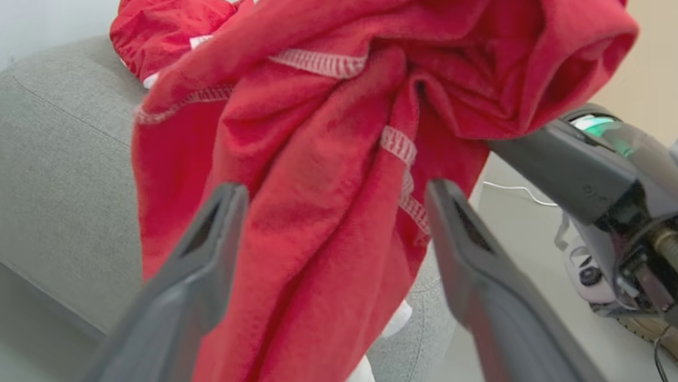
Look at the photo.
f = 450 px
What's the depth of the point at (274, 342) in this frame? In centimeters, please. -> 13 cm
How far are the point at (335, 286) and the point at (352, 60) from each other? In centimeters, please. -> 6 cm
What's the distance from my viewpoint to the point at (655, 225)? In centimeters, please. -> 16 cm
